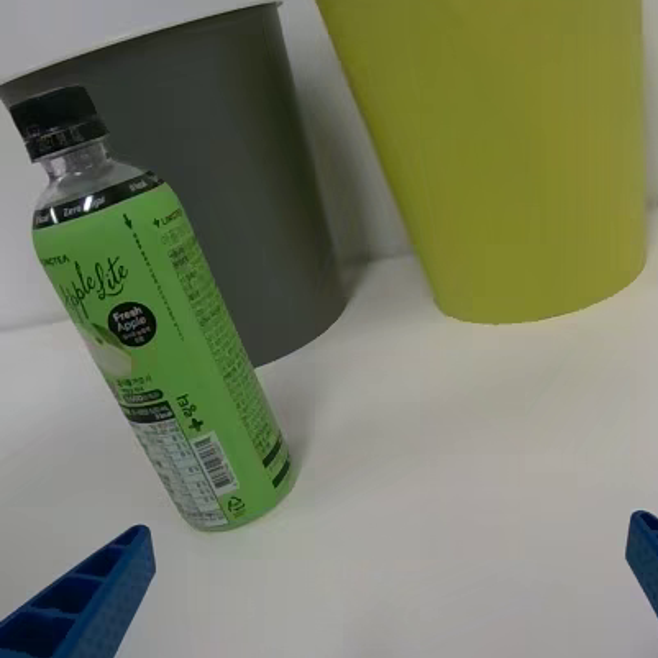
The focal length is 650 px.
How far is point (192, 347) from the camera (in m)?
0.276
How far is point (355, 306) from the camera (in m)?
0.534
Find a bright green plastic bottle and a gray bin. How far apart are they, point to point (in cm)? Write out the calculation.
Bright green plastic bottle: pixel (156, 342), depth ~ 26.8 cm
Gray bin: pixel (215, 187), depth ~ 41.7 cm
Offset in the image plane ~ 10.4 cm
Depth offset = 41.7 - 26.8 = 14.9 cm
Total distance = sqrt(offset in the image plane**2 + depth offset**2) = sqrt(10.4**2 + 14.9**2) = 18.2 cm
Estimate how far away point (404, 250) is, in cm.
61.0
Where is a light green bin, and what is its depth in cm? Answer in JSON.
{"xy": [511, 105], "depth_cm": 35.6}
